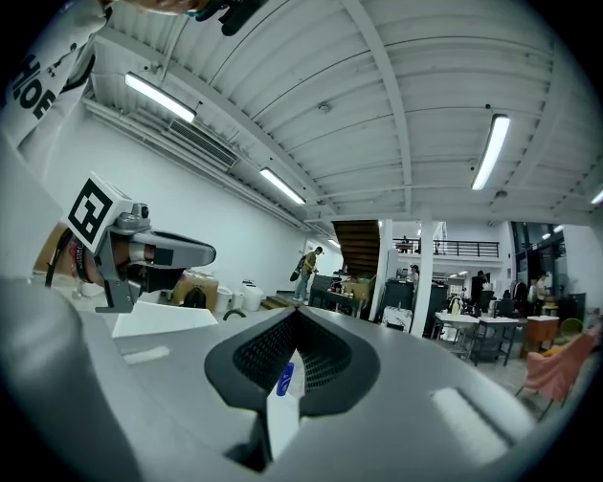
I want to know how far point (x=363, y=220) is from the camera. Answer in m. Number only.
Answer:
3.584
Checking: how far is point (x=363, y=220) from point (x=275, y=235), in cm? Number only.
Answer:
239.0
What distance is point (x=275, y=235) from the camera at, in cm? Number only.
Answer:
395.4
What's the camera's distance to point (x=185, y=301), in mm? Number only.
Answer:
1589
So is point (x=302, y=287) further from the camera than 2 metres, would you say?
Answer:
Yes.
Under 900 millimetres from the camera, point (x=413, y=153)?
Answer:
No.
